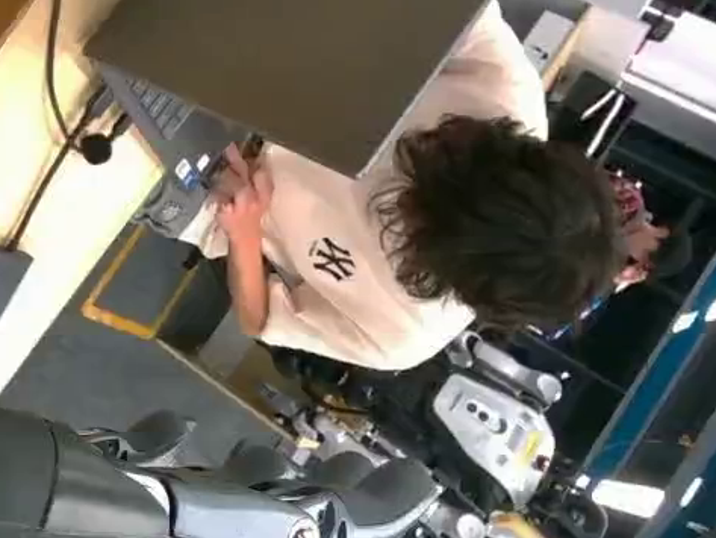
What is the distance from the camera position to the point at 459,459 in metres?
2.04

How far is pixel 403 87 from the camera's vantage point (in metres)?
0.35

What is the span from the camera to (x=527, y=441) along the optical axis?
2023mm

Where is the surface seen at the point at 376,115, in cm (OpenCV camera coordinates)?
(0.8, -8.0, 35.1)

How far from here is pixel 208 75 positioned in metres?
0.40

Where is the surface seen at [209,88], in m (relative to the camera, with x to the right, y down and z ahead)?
(-0.092, -0.111, 0.397)

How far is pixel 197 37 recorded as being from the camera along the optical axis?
42.1 cm

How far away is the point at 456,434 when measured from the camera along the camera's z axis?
2043 mm

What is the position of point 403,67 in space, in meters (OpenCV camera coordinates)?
(0.023, -0.107, 0.360)

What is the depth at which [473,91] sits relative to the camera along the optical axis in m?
0.84

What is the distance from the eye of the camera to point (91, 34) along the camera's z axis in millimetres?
457

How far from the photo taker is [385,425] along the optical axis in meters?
2.14
